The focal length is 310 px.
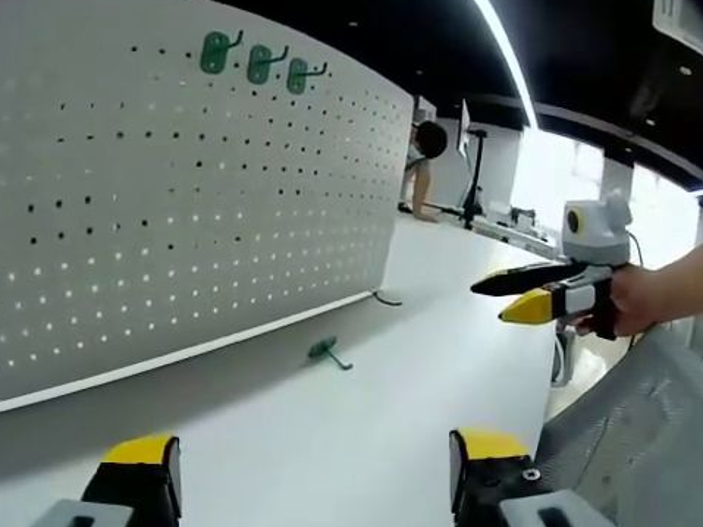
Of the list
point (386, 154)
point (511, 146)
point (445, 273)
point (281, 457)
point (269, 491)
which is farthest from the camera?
point (511, 146)

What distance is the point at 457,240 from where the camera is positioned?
1439 mm

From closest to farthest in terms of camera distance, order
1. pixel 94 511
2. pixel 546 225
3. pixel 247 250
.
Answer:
1. pixel 94 511
2. pixel 247 250
3. pixel 546 225

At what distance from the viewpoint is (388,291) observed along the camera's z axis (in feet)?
2.010

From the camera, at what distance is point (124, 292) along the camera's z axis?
0.223m

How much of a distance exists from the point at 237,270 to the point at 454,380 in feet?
0.957

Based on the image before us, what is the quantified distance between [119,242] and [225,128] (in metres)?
0.143

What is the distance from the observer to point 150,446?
7.4cm

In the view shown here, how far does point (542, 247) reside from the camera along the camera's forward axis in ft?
9.860

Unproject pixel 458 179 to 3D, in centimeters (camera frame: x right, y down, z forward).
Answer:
(187.2, -145.9, 504.0)

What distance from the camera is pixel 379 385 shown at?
1.066 ft

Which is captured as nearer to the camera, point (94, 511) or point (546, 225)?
point (94, 511)

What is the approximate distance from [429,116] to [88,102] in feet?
17.093

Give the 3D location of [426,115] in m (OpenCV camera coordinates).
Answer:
(1.260, -2.400, 4.540)

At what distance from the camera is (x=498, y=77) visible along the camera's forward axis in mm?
3526

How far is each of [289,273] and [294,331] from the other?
0.078m

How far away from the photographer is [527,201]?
4759 mm

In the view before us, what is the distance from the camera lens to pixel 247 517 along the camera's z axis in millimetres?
148

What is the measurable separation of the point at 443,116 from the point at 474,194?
3859mm

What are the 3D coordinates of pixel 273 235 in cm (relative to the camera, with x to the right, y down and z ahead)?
(-8.9, -3.3, 35.0)

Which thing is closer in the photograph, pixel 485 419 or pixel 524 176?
pixel 485 419

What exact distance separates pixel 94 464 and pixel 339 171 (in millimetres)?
423

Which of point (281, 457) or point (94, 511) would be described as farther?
point (281, 457)
